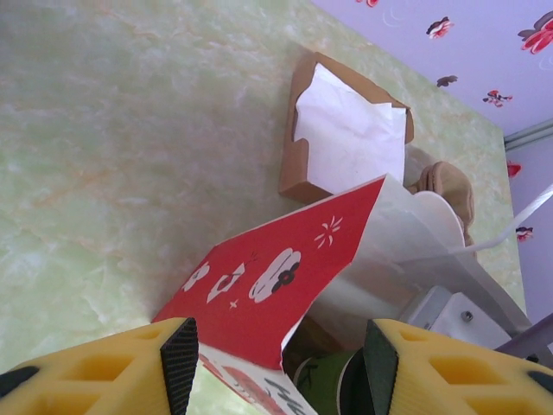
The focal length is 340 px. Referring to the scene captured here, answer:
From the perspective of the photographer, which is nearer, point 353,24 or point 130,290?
point 130,290

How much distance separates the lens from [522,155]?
34.54 inches

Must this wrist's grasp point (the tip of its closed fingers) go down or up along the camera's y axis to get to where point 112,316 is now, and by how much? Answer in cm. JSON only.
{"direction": "down", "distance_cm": 7.6}

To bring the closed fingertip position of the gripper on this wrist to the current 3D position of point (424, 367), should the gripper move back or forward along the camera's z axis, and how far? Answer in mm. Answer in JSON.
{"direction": "back", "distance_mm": 31}

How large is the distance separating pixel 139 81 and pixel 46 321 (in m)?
0.271

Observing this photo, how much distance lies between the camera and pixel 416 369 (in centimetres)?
6.3

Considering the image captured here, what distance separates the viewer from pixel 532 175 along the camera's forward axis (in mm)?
846

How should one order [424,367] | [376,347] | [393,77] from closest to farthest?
[424,367] < [376,347] < [393,77]

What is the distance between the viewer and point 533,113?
0.801 meters

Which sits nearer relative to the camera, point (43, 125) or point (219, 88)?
point (43, 125)

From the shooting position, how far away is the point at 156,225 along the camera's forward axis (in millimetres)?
367

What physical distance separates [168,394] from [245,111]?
1.404ft

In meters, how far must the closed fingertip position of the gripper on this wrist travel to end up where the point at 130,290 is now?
0.290

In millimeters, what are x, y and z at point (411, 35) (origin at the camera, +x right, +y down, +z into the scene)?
(255, -324, 635)

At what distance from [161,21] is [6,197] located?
0.279 meters

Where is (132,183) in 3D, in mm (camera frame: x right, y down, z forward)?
(-155, -25, 365)

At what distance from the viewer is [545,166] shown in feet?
2.710

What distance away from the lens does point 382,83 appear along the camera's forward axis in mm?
644

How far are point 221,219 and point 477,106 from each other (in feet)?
2.347

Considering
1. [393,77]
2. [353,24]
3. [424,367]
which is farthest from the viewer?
[393,77]

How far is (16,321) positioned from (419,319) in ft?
1.049

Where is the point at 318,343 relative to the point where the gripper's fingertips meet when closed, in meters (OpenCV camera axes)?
(0.046, 0.125, 0.288)

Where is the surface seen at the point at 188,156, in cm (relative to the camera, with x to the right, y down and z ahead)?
(-10.5, -6.1, 40.6)

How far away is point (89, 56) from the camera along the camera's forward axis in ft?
1.224

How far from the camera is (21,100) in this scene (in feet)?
1.080

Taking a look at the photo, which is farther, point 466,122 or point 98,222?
point 466,122

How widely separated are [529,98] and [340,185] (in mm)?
591
